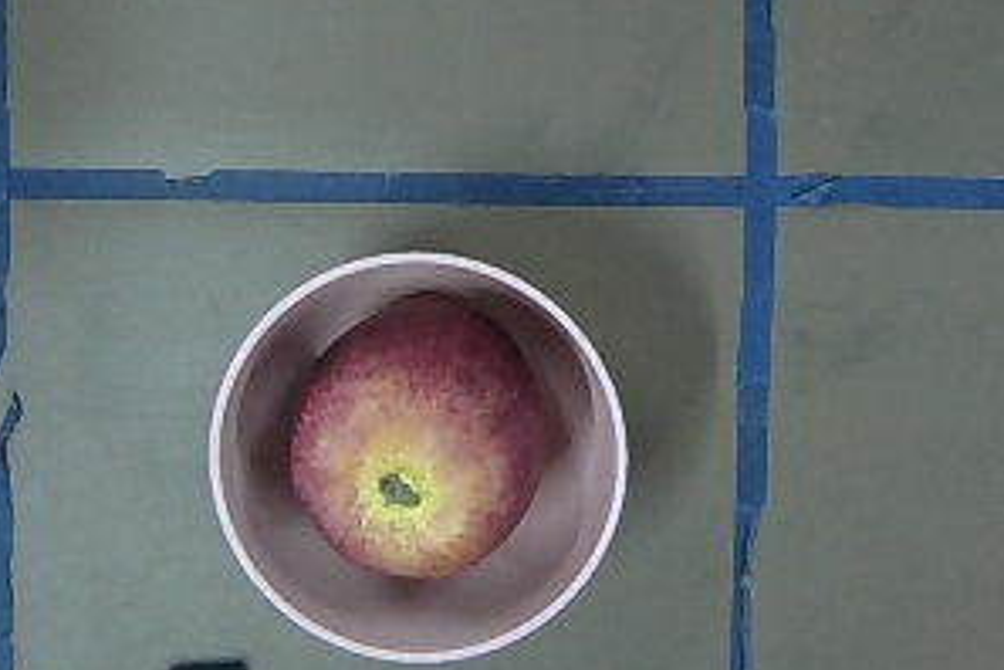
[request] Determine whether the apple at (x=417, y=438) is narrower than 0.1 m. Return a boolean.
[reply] True
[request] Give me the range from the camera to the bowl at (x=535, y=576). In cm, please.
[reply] The camera is 47.5 cm from the bowl at (x=535, y=576).
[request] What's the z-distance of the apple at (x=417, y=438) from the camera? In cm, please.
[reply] Roughly 43.3 cm.
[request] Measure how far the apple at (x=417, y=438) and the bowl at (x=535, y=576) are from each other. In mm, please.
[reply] roughly 72 mm
